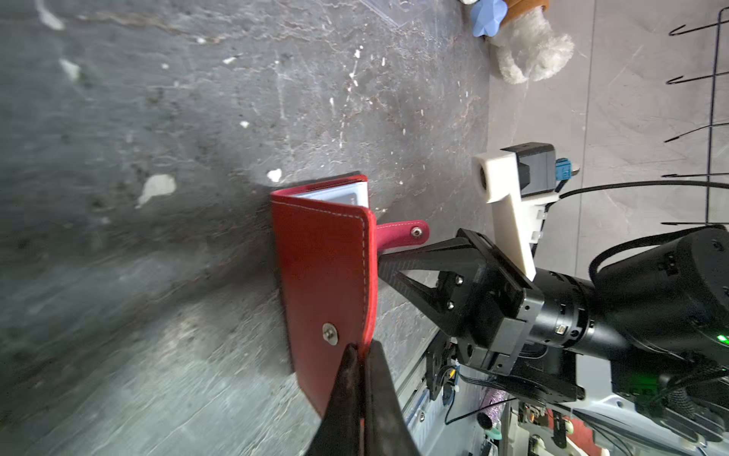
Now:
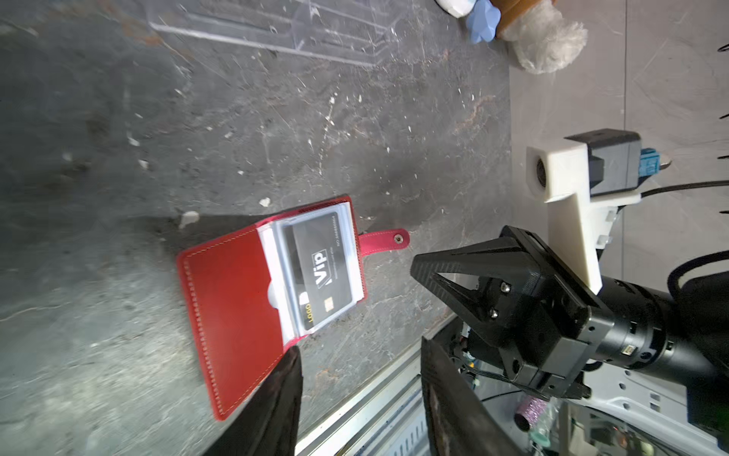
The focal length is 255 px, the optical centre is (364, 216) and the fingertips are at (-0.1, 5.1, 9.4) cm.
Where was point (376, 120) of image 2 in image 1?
[396, 94]
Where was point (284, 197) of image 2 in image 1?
[299, 171]
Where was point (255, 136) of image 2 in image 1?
[267, 74]
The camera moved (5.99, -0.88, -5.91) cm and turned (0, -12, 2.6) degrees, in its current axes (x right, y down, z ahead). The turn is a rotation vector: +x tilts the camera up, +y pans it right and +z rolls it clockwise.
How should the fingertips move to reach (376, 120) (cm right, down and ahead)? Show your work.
Match in image 1: (396, 94)
Lens distortion: small
Without the rotation = (396, 94) rotated by (0, 12, -2.6) degrees = (447, 86)
Parallax in x = 447 - 376 = 71 px
Pixels from centre = 447 - 364 = 83 px
Depth = (focal length * move right - pixels from centre * move ahead) / parallax = (255 * 5.99 - 83 * (-5.91)) / 71 = (1527.45 - (-490.53)) / 71 = 2017.98 / 71 = 28.4 cm
Right of the camera ≈ 1.4 cm
Down from the camera ≈ -10.0 cm
Offset = (right, down, depth) - fingertips = (1.4, -10.0, 28.4) - (-0.1, 5.1, 9.4) = (1.5, -15.1, 19.0) cm
Between the fingers? no
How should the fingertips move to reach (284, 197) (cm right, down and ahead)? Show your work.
Match in image 1: (299, 171)
Lens distortion: small
Without the rotation = (299, 171) rotated by (0, 12, -2.6) degrees = (352, 174)
Parallax in x = 352 - 284 = 68 px
Pixels from centre = 352 - 364 = -12 px
Depth = (focal length * move right - pixels from centre * move ahead) / parallax = (255 * 5.99 - (-12) * (-5.91)) / 68 = (1527.45 - 70.92) / 68 = 1456.53 / 68 = 21.4 cm
Right of the camera = (x - centre x) * depth / focal length = (284 - 364) * 21.4 / 255 = -6.7 cm
Down from the camera = (y - centre y) * depth / focal length = (197 - 216) * 21.4 / 255 = -1.6 cm
Offset = (right, down, depth) - fingertips = (-6.7, -1.6, 21.4) - (-0.1, 5.1, 9.4) = (-6.6, -6.7, 12.0) cm
Between the fingers? no
